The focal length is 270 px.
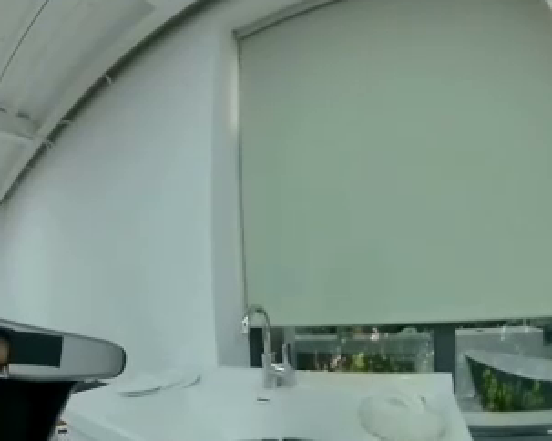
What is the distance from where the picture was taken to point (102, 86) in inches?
75.17

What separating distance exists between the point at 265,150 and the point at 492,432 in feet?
4.98

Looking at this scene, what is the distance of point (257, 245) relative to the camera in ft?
3.73

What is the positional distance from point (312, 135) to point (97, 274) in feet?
4.30

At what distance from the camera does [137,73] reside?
1654mm

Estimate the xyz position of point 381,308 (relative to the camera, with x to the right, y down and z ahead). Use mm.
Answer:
(360, 286, 854)

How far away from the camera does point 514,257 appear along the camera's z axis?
2.314ft

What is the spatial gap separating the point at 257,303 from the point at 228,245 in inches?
10.46

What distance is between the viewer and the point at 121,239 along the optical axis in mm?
1308

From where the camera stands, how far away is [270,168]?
1201 millimetres

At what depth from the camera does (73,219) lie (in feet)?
5.40

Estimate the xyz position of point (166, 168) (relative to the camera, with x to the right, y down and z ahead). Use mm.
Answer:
(-495, -250, 1252)

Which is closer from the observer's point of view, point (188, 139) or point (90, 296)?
point (188, 139)

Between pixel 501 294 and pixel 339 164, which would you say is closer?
pixel 501 294

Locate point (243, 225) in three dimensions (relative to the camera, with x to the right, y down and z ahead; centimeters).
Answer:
(-14.1, 1.7, 119.4)

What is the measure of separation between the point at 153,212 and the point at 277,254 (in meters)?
0.60

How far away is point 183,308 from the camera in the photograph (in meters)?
1.02

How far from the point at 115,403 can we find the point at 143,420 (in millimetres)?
164

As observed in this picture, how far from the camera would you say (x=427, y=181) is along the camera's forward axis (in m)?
0.90

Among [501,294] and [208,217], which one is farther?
[208,217]

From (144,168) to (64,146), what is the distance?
1.35 meters

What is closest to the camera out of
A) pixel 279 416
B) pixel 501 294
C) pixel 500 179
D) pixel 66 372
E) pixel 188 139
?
pixel 66 372

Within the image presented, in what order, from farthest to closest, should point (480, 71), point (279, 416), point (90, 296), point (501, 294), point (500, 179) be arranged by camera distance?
point (90, 296)
point (480, 71)
point (500, 179)
point (501, 294)
point (279, 416)
